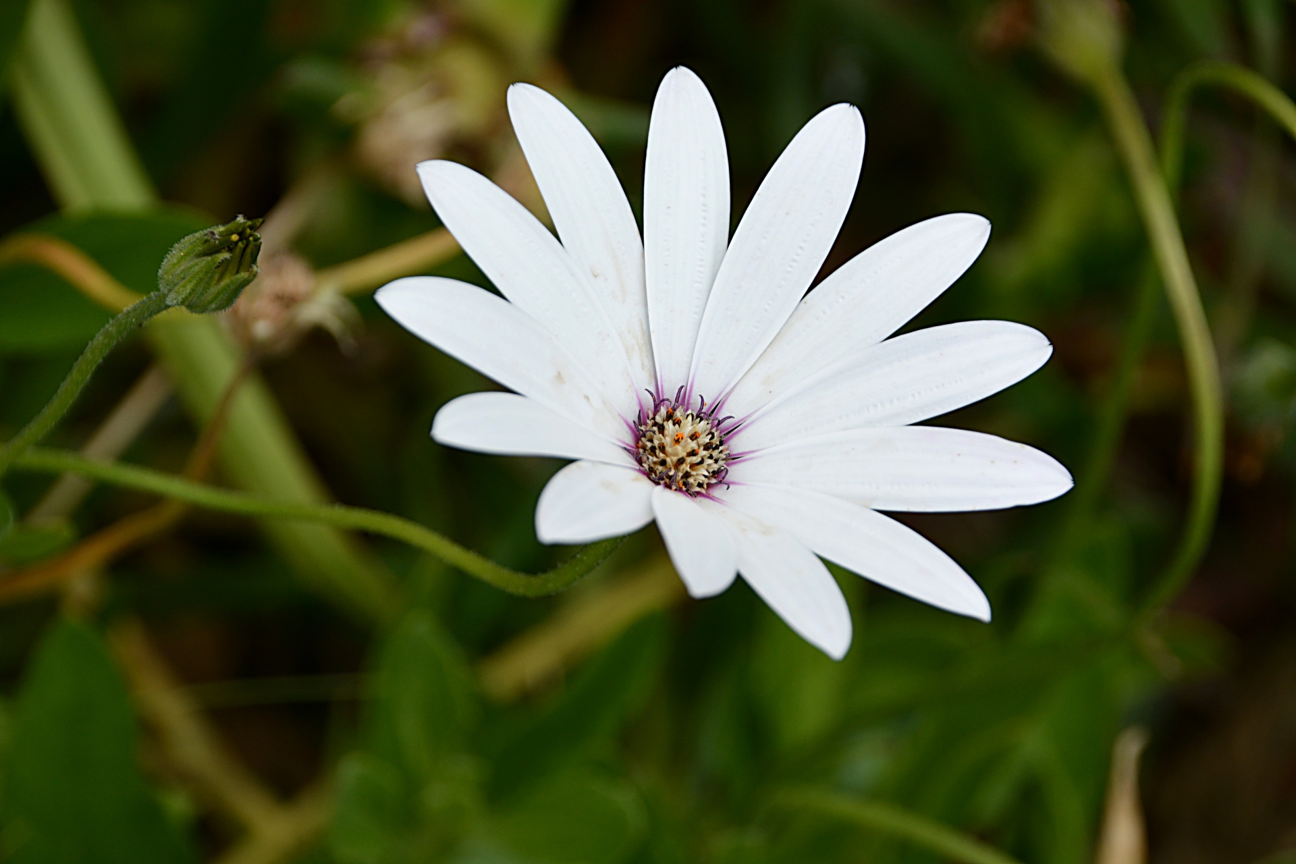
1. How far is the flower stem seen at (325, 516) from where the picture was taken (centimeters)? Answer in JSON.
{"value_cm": 14.0}
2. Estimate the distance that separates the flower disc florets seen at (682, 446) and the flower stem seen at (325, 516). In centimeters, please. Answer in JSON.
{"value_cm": 3.6}
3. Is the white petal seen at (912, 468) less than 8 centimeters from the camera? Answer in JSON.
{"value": false}
